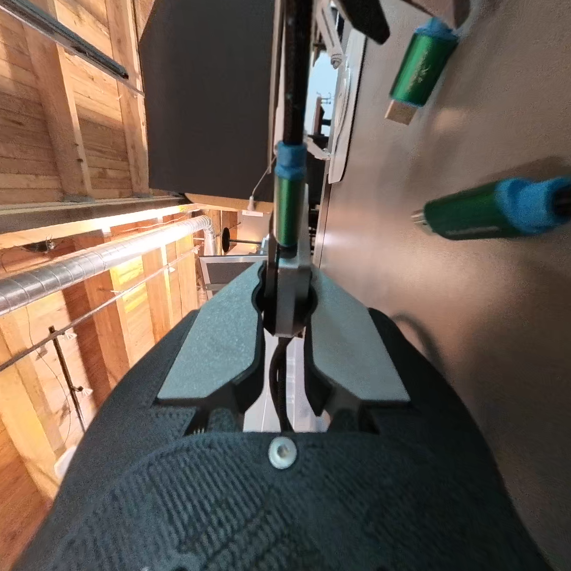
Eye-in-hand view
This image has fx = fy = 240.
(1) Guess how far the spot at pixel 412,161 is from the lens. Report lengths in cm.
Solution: ~14.3 centimeters
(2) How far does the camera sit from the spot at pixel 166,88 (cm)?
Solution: ~42.1 centimeters
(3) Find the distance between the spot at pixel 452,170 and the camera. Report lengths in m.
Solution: ~0.105 meters
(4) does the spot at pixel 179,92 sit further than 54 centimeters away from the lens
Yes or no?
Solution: no
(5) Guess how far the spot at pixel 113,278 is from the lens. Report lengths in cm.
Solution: ~310.6 centimeters
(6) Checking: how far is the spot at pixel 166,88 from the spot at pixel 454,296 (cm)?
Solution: ~55.3 centimeters
